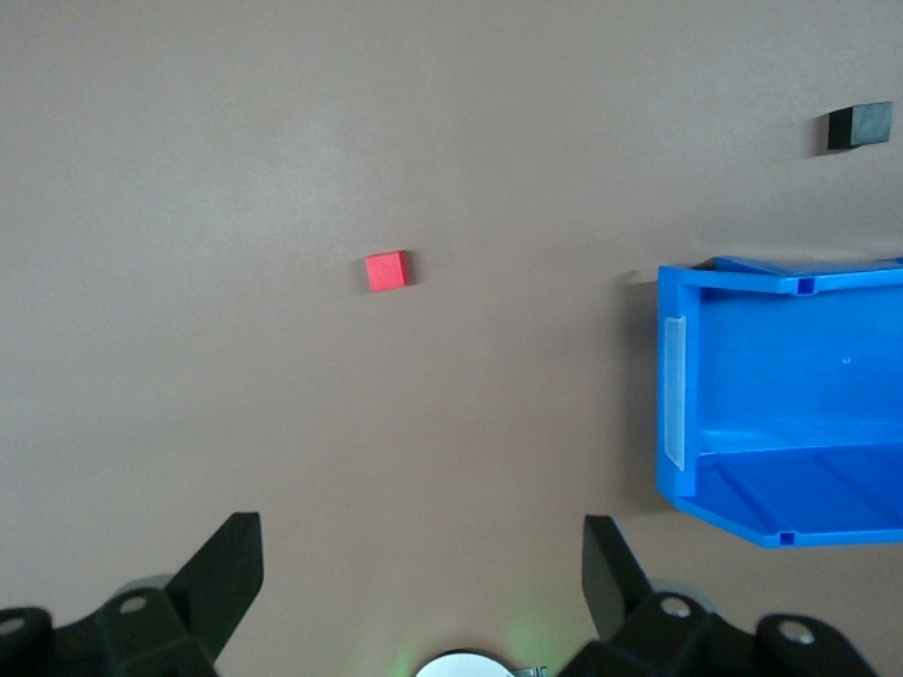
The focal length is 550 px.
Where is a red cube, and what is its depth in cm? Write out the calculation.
Pixel: (387, 268)
Opposite edges: (369, 274), (406, 268)
Size in pixels = √((406 - 369)² + (274 - 268)²) = 37 px
Actual size ≈ 4.0 cm
Distance from the camera = focal length · actual size / size in pixels = 550 · 4.0 / 37 = 59.5 cm
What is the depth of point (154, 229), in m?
0.592
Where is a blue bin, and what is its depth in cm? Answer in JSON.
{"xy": [782, 356], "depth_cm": 59.3}
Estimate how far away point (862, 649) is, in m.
0.665
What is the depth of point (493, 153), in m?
0.553
